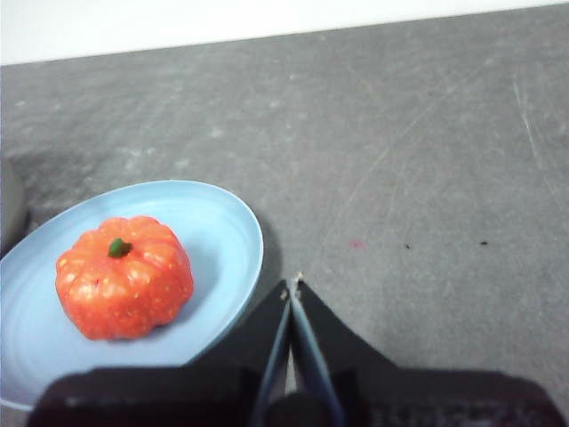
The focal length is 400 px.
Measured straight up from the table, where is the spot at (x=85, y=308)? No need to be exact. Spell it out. forty-seven millimetres
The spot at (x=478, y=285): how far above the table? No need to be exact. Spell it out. zero millimetres
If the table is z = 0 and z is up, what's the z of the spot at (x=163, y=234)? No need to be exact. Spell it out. fifty-four millimetres
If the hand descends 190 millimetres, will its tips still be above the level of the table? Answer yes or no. no
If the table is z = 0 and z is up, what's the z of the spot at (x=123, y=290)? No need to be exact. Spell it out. fifty-two millimetres
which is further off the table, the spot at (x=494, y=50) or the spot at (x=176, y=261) the spot at (x=176, y=261)
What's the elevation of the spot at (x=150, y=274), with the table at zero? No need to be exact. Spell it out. fifty-two millimetres
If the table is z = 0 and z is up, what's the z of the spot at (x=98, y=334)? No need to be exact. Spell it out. twenty-three millimetres
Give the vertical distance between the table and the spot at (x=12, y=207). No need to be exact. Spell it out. forty-two millimetres
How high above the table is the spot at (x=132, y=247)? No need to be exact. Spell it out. fifty-eight millimetres
